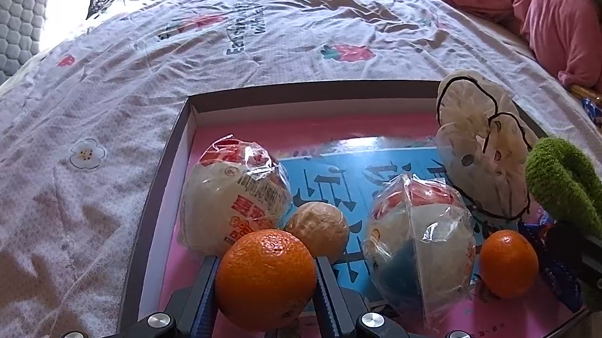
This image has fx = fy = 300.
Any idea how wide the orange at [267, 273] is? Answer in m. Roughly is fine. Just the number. 0.03
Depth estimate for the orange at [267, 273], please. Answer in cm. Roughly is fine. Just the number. 9
